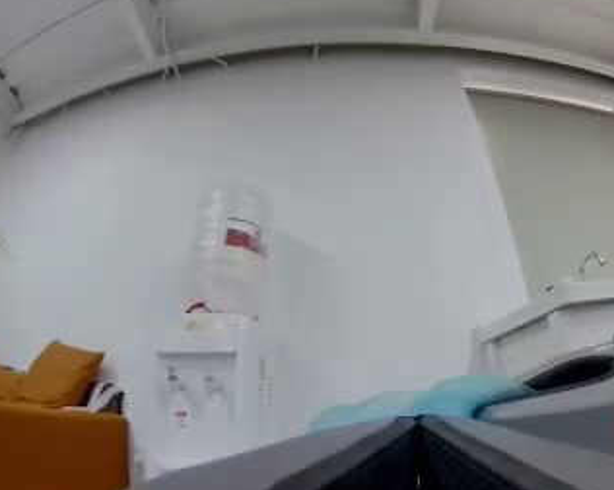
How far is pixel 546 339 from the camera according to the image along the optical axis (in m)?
0.531

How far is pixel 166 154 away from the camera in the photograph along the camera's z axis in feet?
5.860

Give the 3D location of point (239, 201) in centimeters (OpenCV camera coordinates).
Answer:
(-24.1, -15.5, 110.1)

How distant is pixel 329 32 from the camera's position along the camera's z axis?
1.837 m

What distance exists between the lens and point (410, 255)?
45.51 inches

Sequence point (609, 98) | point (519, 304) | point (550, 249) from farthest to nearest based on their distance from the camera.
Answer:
1. point (609, 98)
2. point (550, 249)
3. point (519, 304)

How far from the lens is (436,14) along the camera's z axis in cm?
168.6

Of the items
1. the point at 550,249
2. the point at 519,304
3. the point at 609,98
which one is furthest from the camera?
the point at 609,98

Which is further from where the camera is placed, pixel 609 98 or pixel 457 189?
pixel 609 98

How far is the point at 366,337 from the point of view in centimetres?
104.5

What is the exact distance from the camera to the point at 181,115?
6.417 ft

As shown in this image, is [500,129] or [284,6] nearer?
[500,129]

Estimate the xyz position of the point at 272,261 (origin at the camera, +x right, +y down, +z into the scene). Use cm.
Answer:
(-14.2, 6.8, 127.3)

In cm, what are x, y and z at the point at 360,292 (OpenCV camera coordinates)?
(20.2, 18.6, 113.0)

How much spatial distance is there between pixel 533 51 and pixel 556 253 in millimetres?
1623

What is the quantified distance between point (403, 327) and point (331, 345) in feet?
0.908

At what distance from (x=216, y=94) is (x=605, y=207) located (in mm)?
2678

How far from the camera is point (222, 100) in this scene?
1.941 meters

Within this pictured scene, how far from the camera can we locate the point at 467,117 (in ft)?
4.876

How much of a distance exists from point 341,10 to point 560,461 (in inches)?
97.65

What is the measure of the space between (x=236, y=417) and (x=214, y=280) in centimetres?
41.2

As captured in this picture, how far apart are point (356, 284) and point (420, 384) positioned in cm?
45.3

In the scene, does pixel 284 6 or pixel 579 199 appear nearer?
pixel 579 199
